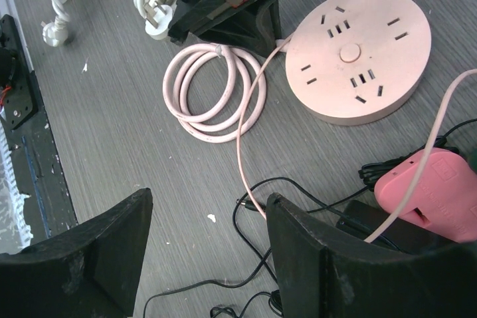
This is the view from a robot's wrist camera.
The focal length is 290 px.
> Am I, at my fingertips, closer than 260 mm to the pink adapter seen at 452,205?
yep
